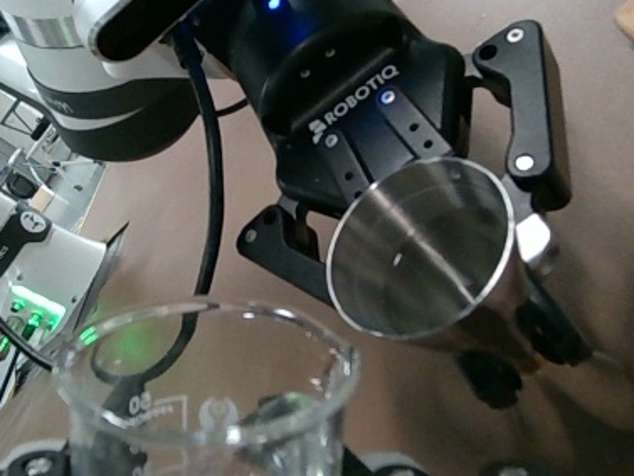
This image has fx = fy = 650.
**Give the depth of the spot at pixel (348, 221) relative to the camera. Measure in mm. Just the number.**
189

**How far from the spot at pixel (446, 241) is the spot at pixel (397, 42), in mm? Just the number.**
77

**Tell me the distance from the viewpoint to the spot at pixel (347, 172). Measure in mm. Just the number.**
218

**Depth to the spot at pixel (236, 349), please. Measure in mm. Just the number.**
146

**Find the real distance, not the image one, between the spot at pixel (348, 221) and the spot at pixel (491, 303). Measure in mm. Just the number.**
46

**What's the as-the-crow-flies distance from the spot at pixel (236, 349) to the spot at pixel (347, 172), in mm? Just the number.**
90

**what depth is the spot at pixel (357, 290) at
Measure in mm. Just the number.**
186

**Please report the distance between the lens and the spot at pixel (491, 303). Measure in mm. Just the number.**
163

